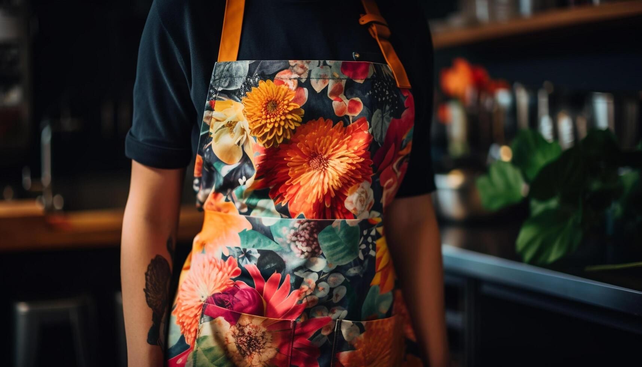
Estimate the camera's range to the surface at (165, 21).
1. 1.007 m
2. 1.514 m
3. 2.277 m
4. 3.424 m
1.
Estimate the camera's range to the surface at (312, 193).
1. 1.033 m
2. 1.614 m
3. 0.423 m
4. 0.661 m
1.
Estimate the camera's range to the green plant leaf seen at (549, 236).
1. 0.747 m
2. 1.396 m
2.
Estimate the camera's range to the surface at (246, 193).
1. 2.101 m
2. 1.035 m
2.
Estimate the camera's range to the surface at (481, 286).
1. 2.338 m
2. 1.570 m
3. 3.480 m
2.
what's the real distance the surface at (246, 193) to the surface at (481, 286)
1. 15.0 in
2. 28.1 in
2.
